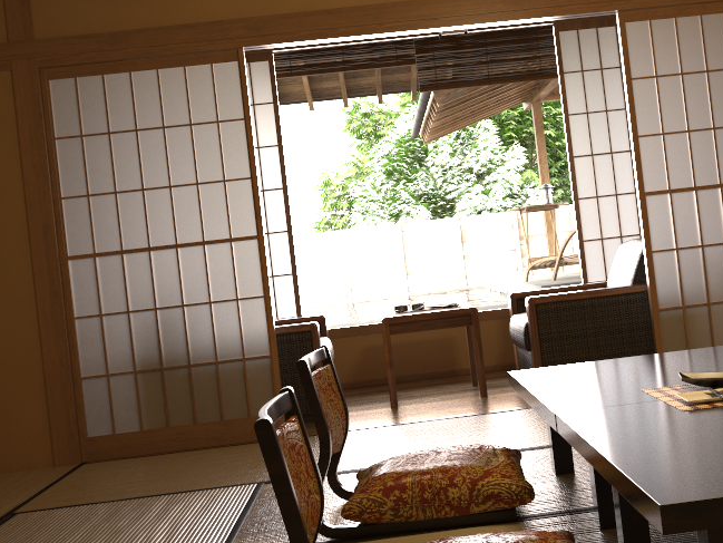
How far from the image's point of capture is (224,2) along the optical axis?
194 inches

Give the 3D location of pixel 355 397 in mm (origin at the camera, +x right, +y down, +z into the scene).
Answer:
(-30, 770, 6100)

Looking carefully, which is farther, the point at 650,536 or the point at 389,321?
the point at 389,321

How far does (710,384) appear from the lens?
2674 millimetres

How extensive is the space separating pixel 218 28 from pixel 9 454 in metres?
2.30

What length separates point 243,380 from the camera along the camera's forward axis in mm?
7808

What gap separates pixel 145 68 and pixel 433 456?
2.70 m

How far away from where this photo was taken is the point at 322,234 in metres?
12.7

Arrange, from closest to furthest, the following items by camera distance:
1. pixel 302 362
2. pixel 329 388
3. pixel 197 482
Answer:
pixel 302 362, pixel 329 388, pixel 197 482

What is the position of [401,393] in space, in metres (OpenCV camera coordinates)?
(0.25, 0.74, 6.04)

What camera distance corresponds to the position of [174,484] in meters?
4.15

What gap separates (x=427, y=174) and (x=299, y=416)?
1573 centimetres

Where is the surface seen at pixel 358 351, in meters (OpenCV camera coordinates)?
(-0.02, 0.53, 6.60)

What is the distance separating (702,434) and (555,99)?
9395 millimetres

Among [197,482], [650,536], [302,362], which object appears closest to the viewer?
[650,536]

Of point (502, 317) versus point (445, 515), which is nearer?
point (445, 515)

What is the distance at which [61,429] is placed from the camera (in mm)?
4945

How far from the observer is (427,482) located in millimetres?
2959

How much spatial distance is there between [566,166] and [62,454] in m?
15.9

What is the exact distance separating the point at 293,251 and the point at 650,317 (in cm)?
246

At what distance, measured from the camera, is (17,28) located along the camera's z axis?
493cm

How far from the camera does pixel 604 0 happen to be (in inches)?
191

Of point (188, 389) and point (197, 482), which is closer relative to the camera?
point (197, 482)
